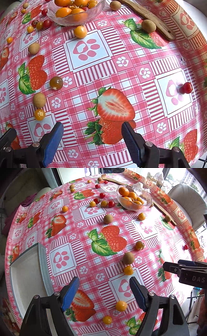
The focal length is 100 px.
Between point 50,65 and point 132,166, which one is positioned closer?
point 132,166

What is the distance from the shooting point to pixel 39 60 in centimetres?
18.4

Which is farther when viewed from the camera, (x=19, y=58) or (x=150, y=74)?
(x=19, y=58)

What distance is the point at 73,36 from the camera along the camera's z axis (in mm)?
187

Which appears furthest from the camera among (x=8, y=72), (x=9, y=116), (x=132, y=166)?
(x=8, y=72)

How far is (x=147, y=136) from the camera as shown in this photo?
140 millimetres

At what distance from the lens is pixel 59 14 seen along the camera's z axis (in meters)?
0.167

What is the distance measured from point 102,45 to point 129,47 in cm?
4.6

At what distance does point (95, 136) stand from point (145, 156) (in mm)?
103

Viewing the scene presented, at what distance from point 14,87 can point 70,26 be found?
190 mm

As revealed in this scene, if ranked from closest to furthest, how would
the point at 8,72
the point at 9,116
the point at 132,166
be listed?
1. the point at 132,166
2. the point at 9,116
3. the point at 8,72

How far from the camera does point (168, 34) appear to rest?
0.535 ft

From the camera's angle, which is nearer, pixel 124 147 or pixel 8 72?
pixel 124 147

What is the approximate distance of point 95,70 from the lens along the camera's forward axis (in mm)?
168

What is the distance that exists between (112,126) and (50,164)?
5.92 inches

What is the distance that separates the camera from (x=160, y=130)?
0.460 feet

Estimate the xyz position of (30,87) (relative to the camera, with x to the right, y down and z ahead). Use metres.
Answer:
(-0.147, 0.002, 0.173)

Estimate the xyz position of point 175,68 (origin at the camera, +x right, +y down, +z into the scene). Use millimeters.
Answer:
(133, -33, 159)

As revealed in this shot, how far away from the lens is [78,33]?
0.548ft

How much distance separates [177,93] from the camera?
0.491ft

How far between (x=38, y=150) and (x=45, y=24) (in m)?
0.247

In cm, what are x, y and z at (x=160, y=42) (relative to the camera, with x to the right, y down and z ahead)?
(11.2, -8.3, 17.0)

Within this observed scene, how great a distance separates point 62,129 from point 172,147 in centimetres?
18.5
